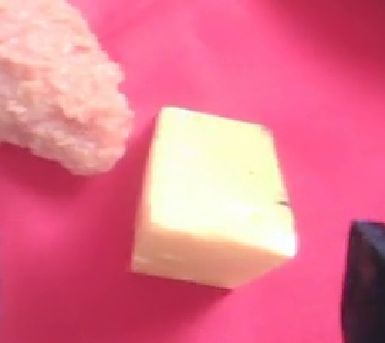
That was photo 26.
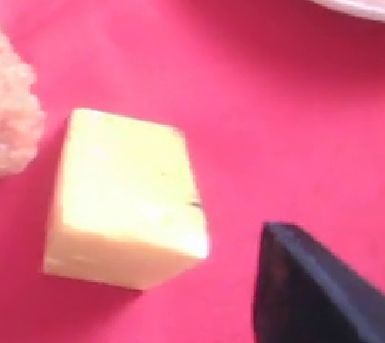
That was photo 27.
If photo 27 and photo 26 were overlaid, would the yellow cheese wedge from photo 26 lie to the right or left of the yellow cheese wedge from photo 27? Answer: right
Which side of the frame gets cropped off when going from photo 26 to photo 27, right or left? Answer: left
